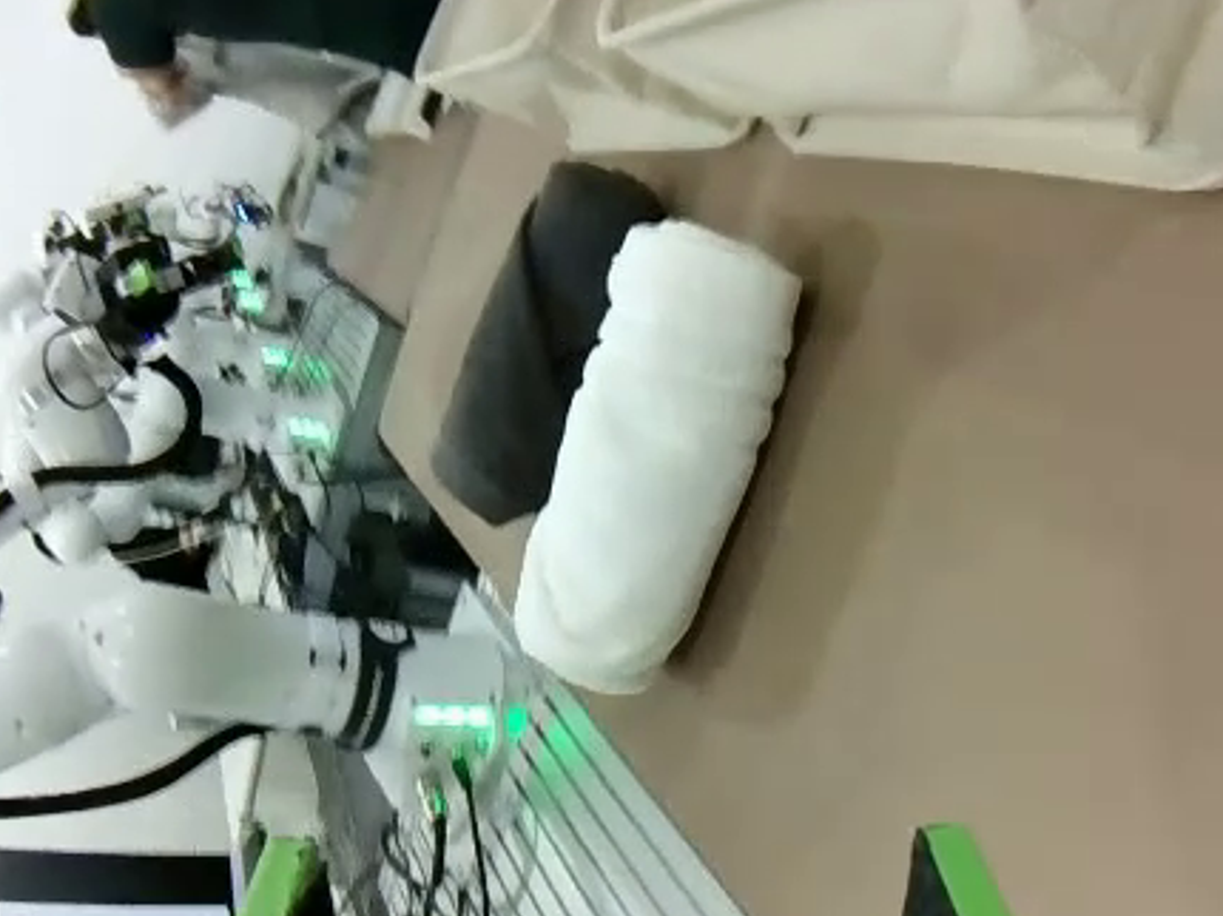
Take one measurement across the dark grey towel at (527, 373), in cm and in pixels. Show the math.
Actual size ≈ 21.2 cm
Opposite edges: (471, 508), (611, 172)
Apparent size = √((611 − 471)² + (508 − 172)²) = 364 px
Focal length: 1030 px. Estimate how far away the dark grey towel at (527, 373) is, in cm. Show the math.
Depth = focal length × actual size ÷ apparent size = 1030 × 21.2 ÷ 364 = 60.0 cm
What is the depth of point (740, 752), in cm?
43.7
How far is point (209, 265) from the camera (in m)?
0.87
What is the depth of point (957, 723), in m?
0.34
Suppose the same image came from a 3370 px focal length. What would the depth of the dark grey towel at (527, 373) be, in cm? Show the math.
Depth = focal length × actual size ÷ apparent size = 3370 × 21.2 ÷ 364 = 196.3 cm
